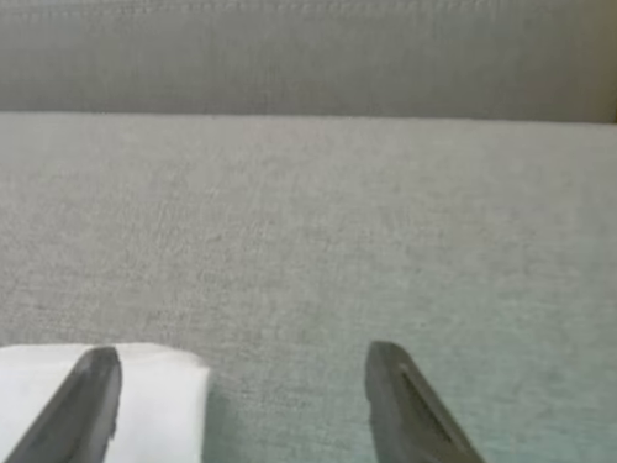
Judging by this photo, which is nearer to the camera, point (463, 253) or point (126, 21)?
point (463, 253)

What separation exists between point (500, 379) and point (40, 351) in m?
0.108

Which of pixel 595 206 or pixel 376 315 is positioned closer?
pixel 376 315

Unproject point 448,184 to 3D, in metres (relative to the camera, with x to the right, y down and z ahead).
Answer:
(0.041, -0.013, 0.193)

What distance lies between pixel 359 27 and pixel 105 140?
171 millimetres

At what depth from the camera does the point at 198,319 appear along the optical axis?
0.155 metres

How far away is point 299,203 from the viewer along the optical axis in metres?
0.188

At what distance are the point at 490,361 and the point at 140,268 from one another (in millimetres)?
96

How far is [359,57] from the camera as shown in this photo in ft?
1.130

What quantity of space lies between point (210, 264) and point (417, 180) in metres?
0.070

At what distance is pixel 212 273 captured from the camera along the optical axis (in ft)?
0.548

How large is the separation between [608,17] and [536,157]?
201 mm

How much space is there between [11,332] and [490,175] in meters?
0.147

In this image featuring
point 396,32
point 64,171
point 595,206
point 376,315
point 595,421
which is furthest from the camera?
point 396,32

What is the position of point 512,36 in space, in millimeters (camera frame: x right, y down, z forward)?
(104, -99, 343)

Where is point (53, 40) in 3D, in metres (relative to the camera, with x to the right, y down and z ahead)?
(-0.150, -0.113, 0.359)

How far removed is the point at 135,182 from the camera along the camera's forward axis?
0.200 meters

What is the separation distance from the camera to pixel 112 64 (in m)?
0.359

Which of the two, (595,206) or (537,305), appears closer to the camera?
(537,305)

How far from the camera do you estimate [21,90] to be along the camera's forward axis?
371 mm

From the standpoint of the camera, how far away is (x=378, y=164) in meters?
0.203

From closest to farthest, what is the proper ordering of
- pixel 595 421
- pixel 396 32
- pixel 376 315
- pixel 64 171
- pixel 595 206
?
pixel 595 421
pixel 376 315
pixel 595 206
pixel 64 171
pixel 396 32

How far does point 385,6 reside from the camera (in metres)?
0.337
